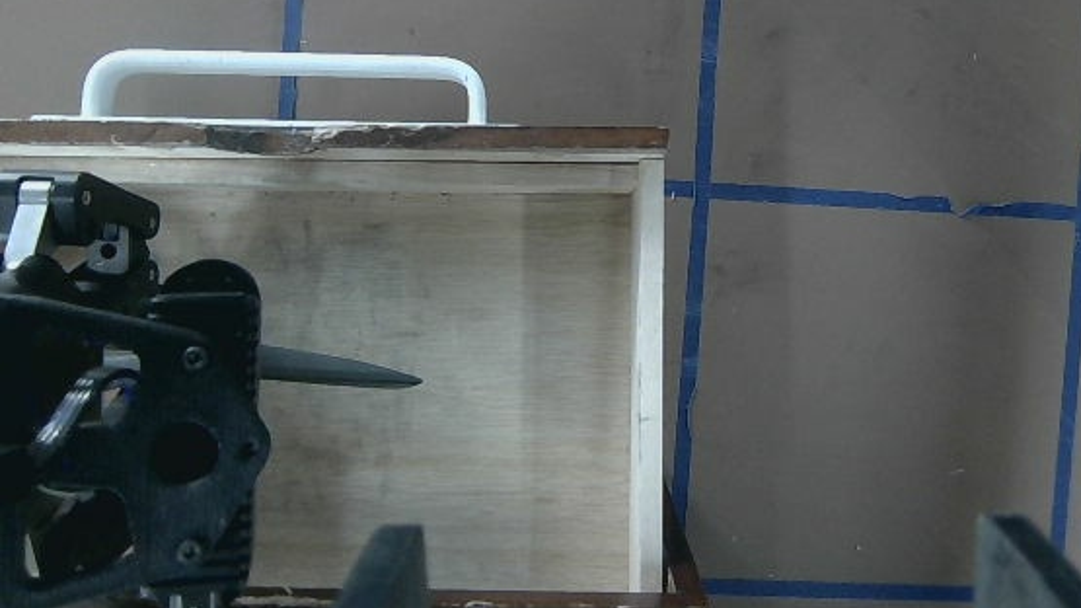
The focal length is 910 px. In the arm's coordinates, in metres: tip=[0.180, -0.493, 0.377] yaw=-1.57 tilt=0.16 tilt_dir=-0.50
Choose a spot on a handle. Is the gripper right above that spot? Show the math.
Handle: pixel (119, 65)
Going straight down, the gripper lands at: (617, 355)
Error right in the image: about -0.205 m
Error up in the image: about 0.130 m
Image right, in the arm's axes = (cos(yaw), sin(yaw)) = (cos(-1.57), sin(-1.57)) = (0.001, -1.000)
Image up, in the arm's axes = (-sin(yaw), cos(yaw)) = (1.000, 0.001)
Move = error right * image right + error up * image up = -0.205 * (0.001, -1.000) + 0.130 * (1.000, 0.001) = (0.130, 0.205) m
Target = tip + move = (0.180, -0.493) + (0.130, 0.205) = (0.310, -0.288) m
Length of the move = sqrt(0.130^2 + 0.205^2) = 0.243 m
Lined up (within 0.02 m)? 0.243 >= 0.02, so no
